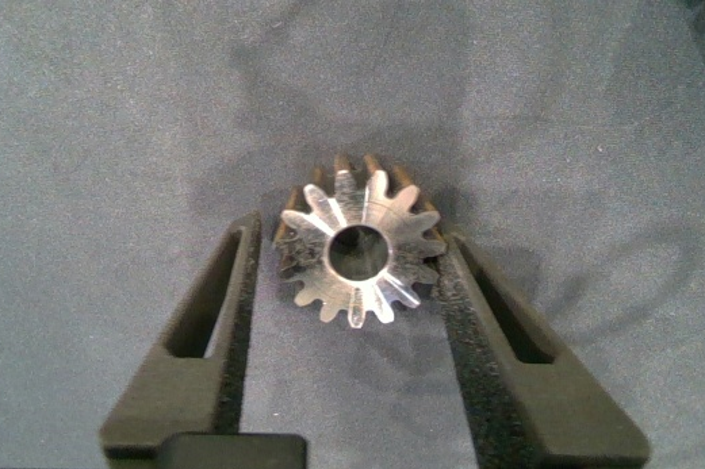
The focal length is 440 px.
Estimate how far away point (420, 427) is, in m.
0.161
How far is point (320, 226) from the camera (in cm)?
11.0
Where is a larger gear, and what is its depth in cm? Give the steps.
Location: (366, 248)
Endpoints: (357, 187), (374, 313)
Apparent span = √((374 − 357)² + (313 − 187)²) = 127 px
Actual span ≈ 3.3 cm
Depth = focal length × actual span / apparent span = 440 × 3.3 / 127 = 11.4 cm
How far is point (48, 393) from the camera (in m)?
0.161
